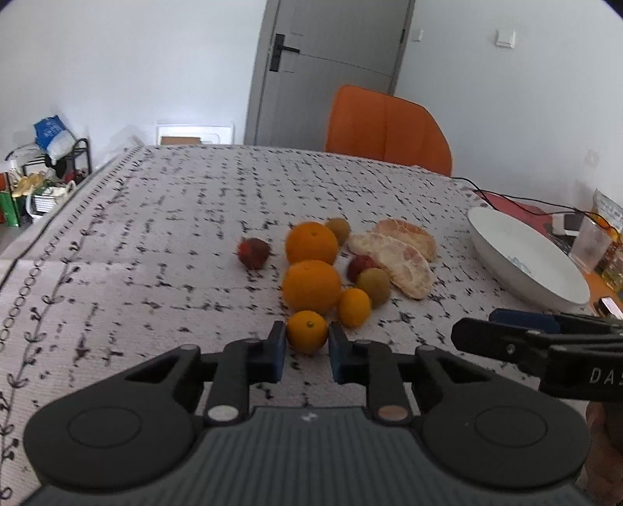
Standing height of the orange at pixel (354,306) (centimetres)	2
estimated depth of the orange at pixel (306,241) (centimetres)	21
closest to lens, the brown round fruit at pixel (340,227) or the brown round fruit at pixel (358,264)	brown round fruit at pixel (358,264)
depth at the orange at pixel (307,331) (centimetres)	14
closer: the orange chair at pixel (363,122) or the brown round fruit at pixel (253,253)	brown round fruit
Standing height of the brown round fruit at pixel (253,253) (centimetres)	2
